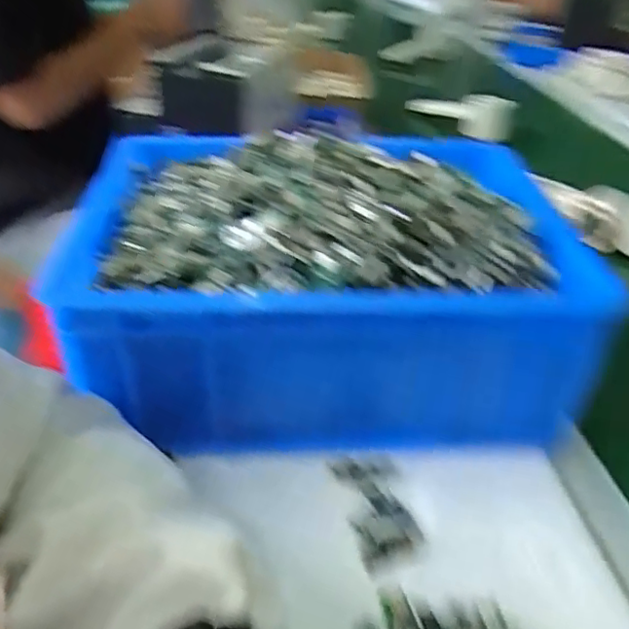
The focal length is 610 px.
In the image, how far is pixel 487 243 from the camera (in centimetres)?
38.1

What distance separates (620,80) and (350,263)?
3.261 feet

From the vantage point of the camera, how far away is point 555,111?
103.9 centimetres

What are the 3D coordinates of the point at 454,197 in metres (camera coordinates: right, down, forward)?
(0.094, -0.079, 0.407)

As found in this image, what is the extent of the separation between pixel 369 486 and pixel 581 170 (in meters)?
0.84

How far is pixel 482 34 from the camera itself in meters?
1.41

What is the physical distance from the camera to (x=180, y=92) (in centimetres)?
65.3

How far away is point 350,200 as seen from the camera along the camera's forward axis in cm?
36.9

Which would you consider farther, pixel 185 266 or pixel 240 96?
pixel 240 96

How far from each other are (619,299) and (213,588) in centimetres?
28.3

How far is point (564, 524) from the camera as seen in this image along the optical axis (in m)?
0.37

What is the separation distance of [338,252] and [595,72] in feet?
3.37

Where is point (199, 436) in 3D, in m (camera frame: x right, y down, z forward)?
(-0.076, 0.081, 0.399)

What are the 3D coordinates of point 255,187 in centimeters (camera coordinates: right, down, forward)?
(-3.7, -8.0, 38.1)

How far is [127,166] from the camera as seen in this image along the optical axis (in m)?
0.49

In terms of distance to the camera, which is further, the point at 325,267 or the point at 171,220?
the point at 171,220

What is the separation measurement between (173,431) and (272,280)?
0.403 feet

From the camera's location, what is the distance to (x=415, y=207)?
0.39m

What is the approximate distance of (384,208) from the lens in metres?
0.37

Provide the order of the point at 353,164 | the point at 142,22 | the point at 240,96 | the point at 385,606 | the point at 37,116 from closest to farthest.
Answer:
the point at 385,606 < the point at 353,164 < the point at 240,96 < the point at 37,116 < the point at 142,22

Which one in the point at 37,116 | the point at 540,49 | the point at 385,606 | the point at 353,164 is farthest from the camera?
the point at 540,49

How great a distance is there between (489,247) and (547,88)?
37.56 inches

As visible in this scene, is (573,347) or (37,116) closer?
(573,347)
